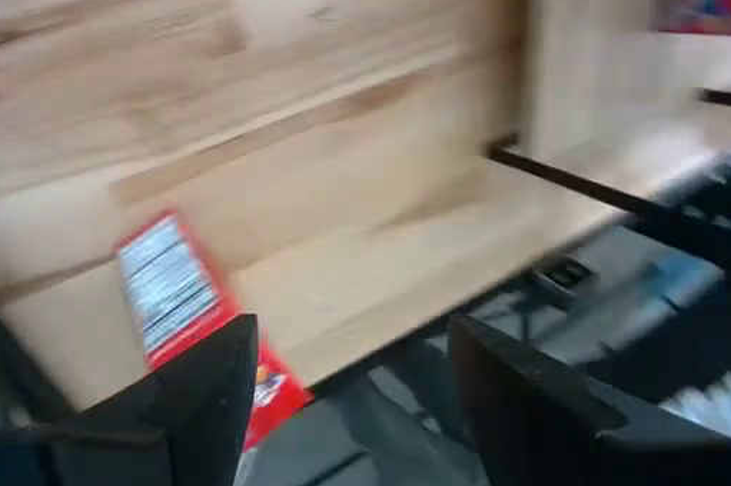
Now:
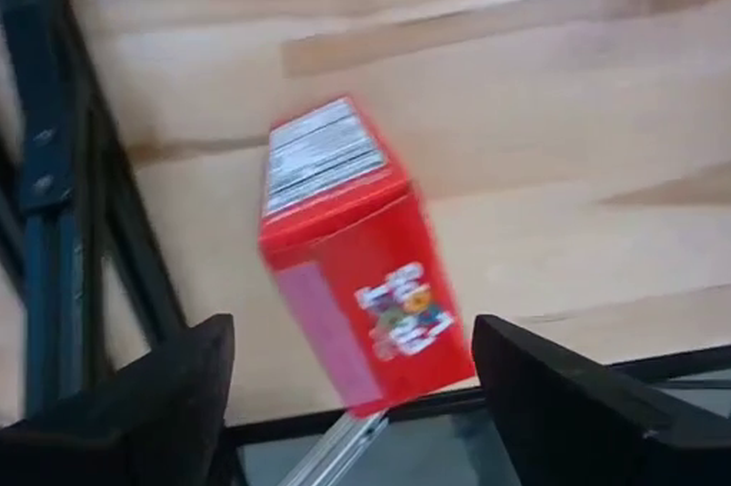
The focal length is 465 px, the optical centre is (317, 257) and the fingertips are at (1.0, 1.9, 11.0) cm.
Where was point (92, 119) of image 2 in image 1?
out of view
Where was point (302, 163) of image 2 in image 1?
[159, 296]
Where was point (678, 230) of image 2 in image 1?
[420, 236]
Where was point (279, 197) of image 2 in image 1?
[157, 335]
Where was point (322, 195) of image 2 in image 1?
[185, 330]
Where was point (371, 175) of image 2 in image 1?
[212, 310]
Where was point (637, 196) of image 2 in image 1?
[389, 222]
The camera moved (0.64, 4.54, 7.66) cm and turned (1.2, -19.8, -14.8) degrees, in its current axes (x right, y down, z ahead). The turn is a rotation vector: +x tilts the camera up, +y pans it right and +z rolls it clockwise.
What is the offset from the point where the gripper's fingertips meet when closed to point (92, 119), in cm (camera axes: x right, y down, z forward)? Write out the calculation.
Match in image 1: out of view, so can't triangulate
Estimated depth ≈ 20.0 cm
Right of the camera = (x − centre x) × depth / focal length = (92 − 317) × 20.0 / 465 = -9.7 cm
Down from the camera = (y − centre y) × depth / focal length = (119 − 257) × 20.0 / 465 = -5.9 cm
From the fingertips = (right, down, depth) − fingertips = (-9.7, -5.9, 20.0) − (1.0, 1.9, 11.0) = (-10.7, -7.8, 9.0) cm
Between the fingers? no
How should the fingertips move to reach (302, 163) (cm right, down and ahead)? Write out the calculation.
Match in image 1: (159, 296)
Lens distortion: small
With the camera's turn undone = (159, 296) rotated by (-1.2, 19.8, 14.8) degrees = (318, 284)
Shift in y = 284 − 163 = 121 px
Pixels from centre = 284 − 257 = 27 px
Depth = (focal length × move down − pixels from centre × move ahead) / shift = (465 × 4.54 − 27 × 7.66) / 121 = (2111.1 − 206.82) / 121 = 1904.28 / 121 = 15.7 cm
Right of the camera = (x − centre x) × depth / focal length = (302 − 317) × 15.7 / 465 = -0.5 cm
Down from the camera = (y − centre y) × depth / focal length = (163 − 257) × 15.7 / 465 = -3.2 cm
From the fingertips = (right, down, depth) − fingertips = (-0.5, -3.2, 15.7) − (1.0, 1.9, 11.0) = (-1.5, -5.1, 4.7) cm
Between the fingers? no
